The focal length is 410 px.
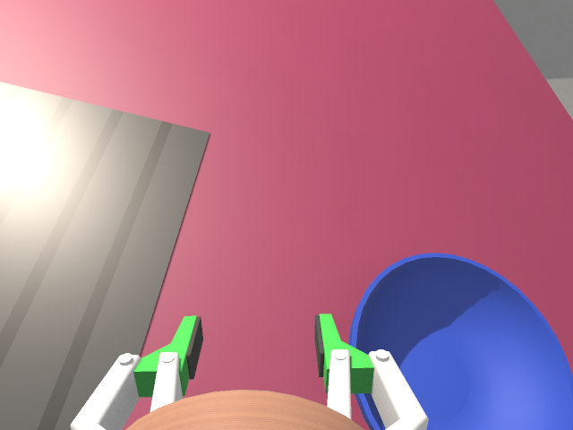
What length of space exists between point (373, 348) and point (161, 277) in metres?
0.146

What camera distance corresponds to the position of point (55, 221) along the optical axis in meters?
0.273

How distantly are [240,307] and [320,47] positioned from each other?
28.5cm

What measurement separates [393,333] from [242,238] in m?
0.123

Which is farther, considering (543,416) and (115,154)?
(115,154)

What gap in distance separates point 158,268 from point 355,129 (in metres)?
0.212

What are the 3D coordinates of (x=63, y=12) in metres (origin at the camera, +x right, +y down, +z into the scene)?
(-0.202, -0.183, 0.373)

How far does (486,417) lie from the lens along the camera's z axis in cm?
26.1

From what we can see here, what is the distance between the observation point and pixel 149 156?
314 mm

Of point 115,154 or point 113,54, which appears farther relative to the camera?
point 113,54

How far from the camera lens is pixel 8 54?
0.337m

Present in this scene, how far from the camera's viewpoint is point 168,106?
13.52 inches

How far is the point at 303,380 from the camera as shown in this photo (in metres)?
0.256

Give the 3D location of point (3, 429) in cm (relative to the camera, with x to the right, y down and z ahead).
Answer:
(-14.7, 11.1, 21.3)

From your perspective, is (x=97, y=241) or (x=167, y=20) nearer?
(x=97, y=241)

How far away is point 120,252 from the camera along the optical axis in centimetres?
27.2

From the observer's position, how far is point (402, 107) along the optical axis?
401mm
